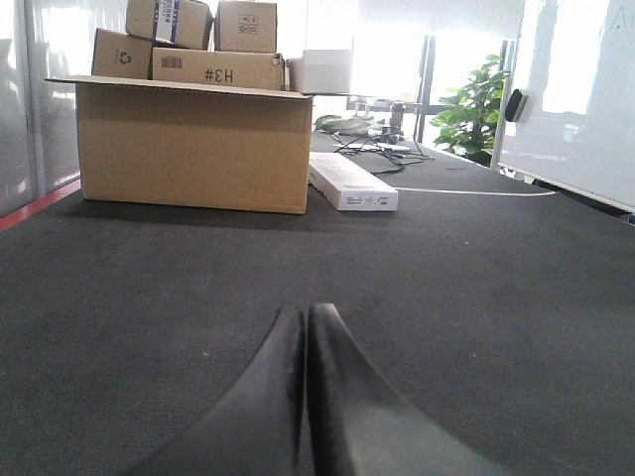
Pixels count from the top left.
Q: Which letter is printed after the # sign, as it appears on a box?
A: H
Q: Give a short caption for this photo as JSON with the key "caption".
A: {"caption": "Cardboard boxes and a long white box on a dark surface, with a leafy plant behind"}
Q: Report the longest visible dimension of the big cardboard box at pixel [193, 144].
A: 441 millimetres
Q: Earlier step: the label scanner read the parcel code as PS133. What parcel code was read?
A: The parcel code was PS133.
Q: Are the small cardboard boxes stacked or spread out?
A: They are stacked on top of a larger cardboard box.
